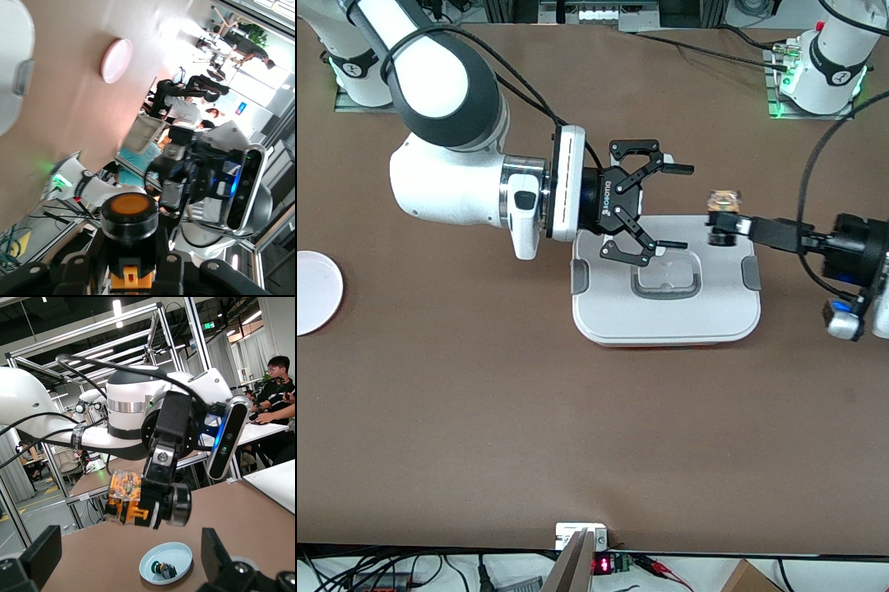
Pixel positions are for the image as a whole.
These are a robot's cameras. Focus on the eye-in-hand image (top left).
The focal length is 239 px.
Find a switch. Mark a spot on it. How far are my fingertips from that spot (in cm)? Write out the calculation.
Where the fingertips would meet: at (132, 240), depth ≈ 16.4 cm
Switch: at (126, 227), depth ≈ 13.4 cm
Ahead = object depth - fingertip depth = 13.4 - 16.4 = -3.0 cm
Right of the fingertips ≈ -0.1 cm
Down from the fingertips ≈ -1.9 cm
Distance = √(ahead² + right² + down²) = √((-3.0)² + (-0.1)² + (-1.9)²) = 3.6 cm
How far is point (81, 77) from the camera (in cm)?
84.5
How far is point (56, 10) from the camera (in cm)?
58.8
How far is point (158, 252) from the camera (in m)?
0.13
